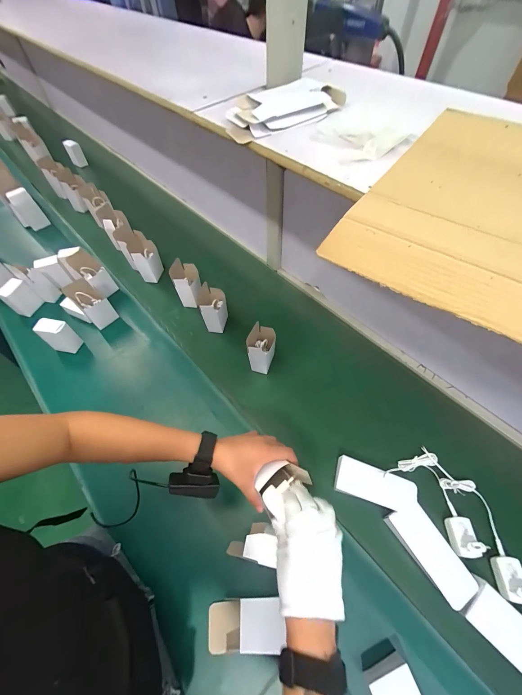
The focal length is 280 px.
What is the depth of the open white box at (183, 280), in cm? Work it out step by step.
Opposite edges: (176, 258), (197, 307)
Actual size ~ 15.5 cm
Size in the image = sqrt((197 - 176)**2 + (307 - 258)**2) = 53 px
Depth = focal length * actual size / size in the image = 280 * 15.5 / 53 = 81.9 cm
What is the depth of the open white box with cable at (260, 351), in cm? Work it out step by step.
Opposite edges: (267, 327), (252, 371)
Actual size ~ 11.5 cm
Size in the image = sqrt((267 - 252)**2 + (371 - 327)**2) = 46 px
Depth = focal length * actual size / size in the image = 280 * 11.5 / 46 = 70.0 cm
